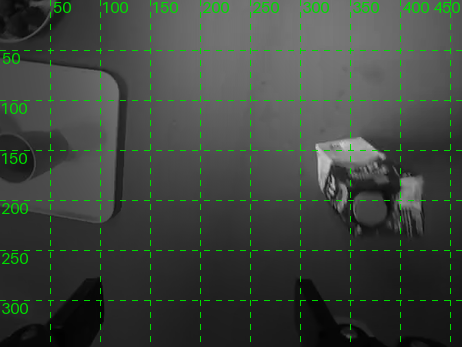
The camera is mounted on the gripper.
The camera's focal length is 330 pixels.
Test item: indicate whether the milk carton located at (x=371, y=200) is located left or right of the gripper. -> right
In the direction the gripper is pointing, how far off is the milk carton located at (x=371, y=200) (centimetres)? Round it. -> 18 cm
